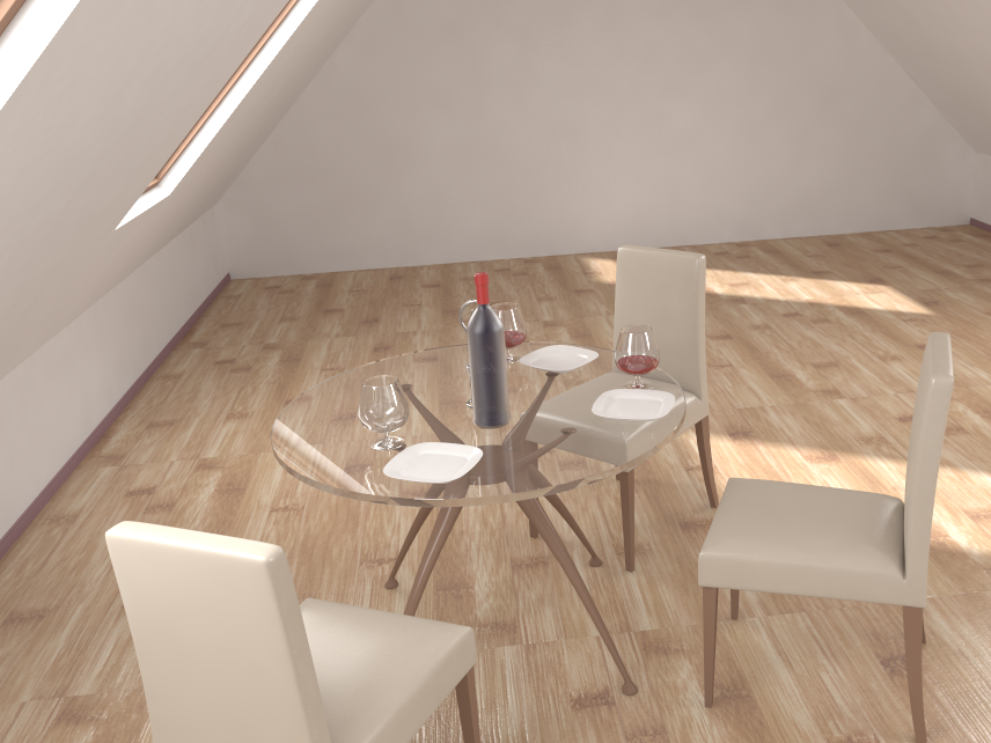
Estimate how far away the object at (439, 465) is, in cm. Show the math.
Edge pixels: (387, 462), (477, 462)
Actual size: about 23.0 cm
Size in pixels = 477 - 387 = 90 px
Focal length: about 1030 px
Depth = focal length * actual size / size in pixels = 1030 * 23.0 / 90 = 263.2 cm
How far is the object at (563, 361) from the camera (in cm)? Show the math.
Edge pixels: (519, 358), (595, 358)
Actual size: about 25.0 cm
Size in pixels = 595 - 519 = 76 px
Depth = focal length * actual size / size in pixels = 1030 * 25.0 / 76 = 338.8 cm
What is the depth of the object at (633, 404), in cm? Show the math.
Edge pixels: (594, 402), (673, 405)
Actual size: about 22.6 cm
Size in pixels = sqrt((673 - 594)^2 + (405 - 402)^2) = 79 px
Depth = focal length * actual size / size in pixels = 1030 * 22.6 / 79 = 294.7 cm
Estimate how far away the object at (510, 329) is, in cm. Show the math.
Edge pixels: (494, 303), (512, 362)
Actual size: about 20.5 cm
Size in pixels = sqrt((512 - 494)^2 + (362 - 303)^2) = 62 px
Depth = focal length * actual size / size in pixels = 1030 * 20.5 / 62 = 340.6 cm
